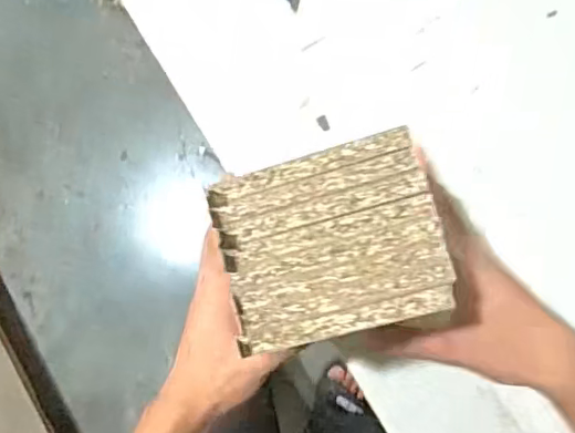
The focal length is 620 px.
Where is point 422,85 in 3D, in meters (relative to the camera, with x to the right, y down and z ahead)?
(0.135, -0.133, 0.660)

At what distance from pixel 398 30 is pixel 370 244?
378 millimetres

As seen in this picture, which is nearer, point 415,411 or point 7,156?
point 415,411

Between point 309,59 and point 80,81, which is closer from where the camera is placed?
point 309,59

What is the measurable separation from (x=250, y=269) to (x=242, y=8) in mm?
398

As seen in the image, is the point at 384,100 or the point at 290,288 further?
the point at 384,100

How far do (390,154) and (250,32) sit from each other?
1.177 feet

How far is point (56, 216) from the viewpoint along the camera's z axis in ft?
4.736

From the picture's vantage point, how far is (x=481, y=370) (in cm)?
44.4

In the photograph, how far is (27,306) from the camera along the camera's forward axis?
140.9 cm

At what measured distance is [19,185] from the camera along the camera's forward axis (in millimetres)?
1447

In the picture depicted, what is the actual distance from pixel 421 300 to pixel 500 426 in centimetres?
34.7

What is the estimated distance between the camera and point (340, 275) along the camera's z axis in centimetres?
34.2

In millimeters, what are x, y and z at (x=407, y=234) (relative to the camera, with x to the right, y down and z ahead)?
(63, 9, 343)

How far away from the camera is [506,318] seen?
0.439m

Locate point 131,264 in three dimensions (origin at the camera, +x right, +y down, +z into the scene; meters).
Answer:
(-0.371, 0.112, 1.436)

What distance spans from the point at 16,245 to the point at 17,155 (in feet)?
0.725

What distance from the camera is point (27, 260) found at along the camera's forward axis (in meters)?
1.431

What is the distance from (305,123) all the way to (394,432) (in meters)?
0.322

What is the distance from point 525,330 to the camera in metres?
0.435

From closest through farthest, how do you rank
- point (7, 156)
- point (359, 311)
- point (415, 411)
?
1. point (359, 311)
2. point (415, 411)
3. point (7, 156)

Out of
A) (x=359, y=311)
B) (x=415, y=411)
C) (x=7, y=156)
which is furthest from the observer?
(x=7, y=156)

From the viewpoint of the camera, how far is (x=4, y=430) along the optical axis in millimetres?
1245
